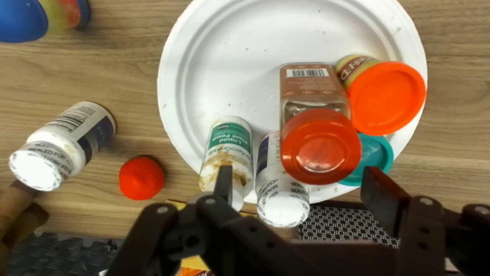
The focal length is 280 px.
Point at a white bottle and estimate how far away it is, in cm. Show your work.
Pixel: (62, 146)
Edge pixels: (47, 123), (81, 170)
Size in the image = sqrt((81 - 47)^2 + (170 - 123)^2) = 58 px
Actual size ≈ 4.6 cm
Distance = focal length * actual size / size in the image = 280 * 4.6 / 58 = 22.2 cm
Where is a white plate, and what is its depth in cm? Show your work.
Pixel: (235, 37)
Edge pixels: (157, 96), (414, 26)
Size in the image = sqrt((414 - 157)^2 + (96 - 26)^2) = 266 px
Actual size ≈ 20.1 cm
Distance = focal length * actual size / size in the image = 280 * 20.1 / 266 = 21.2 cm
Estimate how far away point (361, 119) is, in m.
0.194
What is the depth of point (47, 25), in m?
0.185
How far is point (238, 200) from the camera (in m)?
0.194
